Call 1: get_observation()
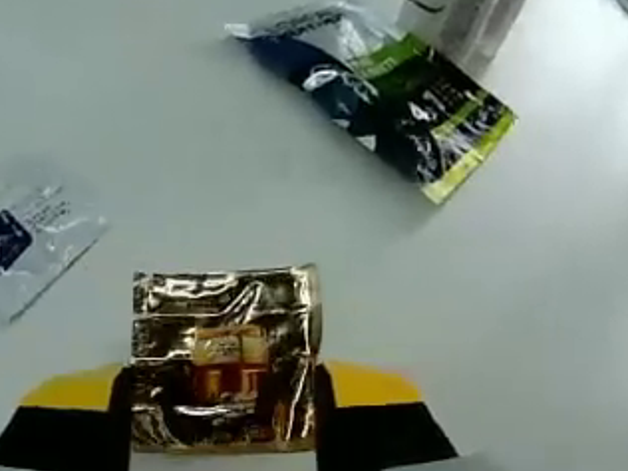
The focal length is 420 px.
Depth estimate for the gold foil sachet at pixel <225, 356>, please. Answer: 12 cm, roughly.
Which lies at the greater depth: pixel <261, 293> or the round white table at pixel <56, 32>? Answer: The round white table at pixel <56, 32> sits farther back.
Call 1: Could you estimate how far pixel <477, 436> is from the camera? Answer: Roughly 15 cm from the viewpoint.
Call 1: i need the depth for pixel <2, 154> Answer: That's 16 cm.
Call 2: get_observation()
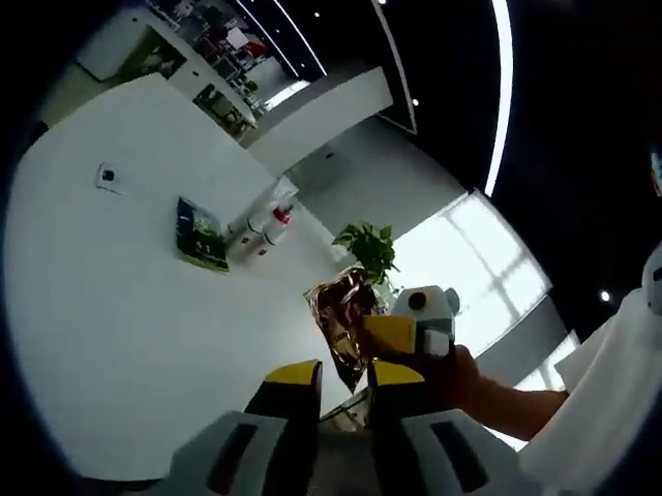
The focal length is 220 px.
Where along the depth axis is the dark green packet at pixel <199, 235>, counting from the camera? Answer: The camera is 33 cm from the dark green packet at pixel <199, 235>.
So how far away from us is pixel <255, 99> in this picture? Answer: Maybe 374 cm.
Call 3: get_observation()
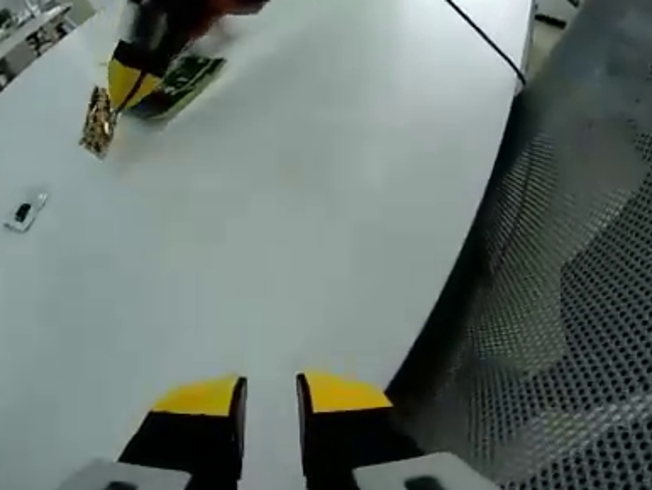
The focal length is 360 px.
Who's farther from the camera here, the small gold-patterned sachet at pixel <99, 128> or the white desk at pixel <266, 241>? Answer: the small gold-patterned sachet
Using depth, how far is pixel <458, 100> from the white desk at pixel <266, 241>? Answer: Estimated: 19 cm.
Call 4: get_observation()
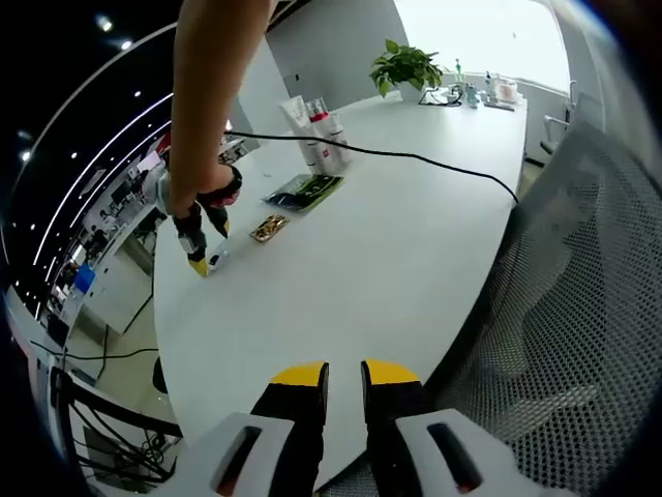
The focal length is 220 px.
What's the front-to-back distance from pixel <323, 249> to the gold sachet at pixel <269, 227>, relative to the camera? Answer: My estimate is 8 cm.
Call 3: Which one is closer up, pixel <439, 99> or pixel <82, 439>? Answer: It's pixel <82, 439>.
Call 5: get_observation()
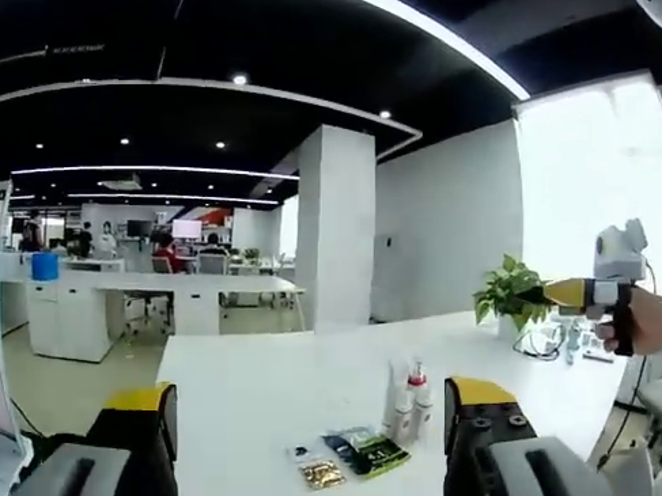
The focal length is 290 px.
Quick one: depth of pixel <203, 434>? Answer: Its depth is about 44 cm.
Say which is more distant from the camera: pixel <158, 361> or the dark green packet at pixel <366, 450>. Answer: Pixel <158, 361> is farther.
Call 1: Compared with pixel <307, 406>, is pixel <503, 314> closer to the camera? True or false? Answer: False
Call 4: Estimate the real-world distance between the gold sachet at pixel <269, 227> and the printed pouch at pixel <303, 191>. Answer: roughly 11 cm
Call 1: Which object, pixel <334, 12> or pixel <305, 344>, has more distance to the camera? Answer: The farther one is pixel <334, 12>.
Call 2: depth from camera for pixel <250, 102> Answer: Estimated at 359 cm.
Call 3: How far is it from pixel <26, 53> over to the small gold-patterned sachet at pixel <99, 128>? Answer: Roughly 490 cm in a straight line.
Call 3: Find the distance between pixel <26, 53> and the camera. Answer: Around 282 cm.
